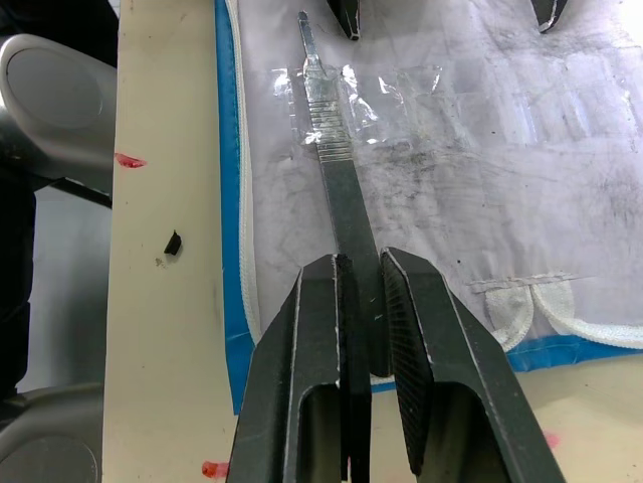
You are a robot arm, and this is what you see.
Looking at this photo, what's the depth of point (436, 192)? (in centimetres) 12.9
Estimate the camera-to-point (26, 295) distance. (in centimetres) 24.6
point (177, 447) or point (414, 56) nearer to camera point (177, 447)
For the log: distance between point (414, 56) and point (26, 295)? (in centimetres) 26.4
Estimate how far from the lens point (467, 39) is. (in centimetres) 14.7
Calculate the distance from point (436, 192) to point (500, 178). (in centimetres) 2.3
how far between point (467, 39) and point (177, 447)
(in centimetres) 16.8
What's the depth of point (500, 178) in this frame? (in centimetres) 13.2
